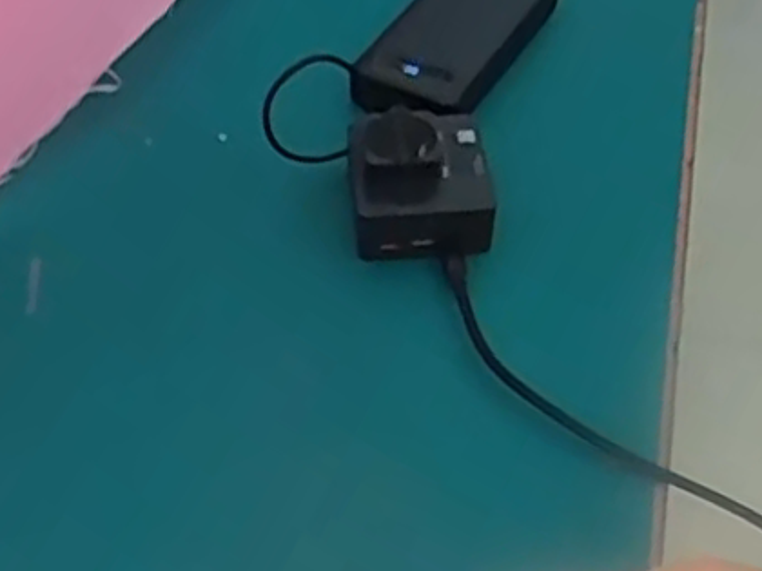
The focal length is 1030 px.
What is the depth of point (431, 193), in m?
0.514
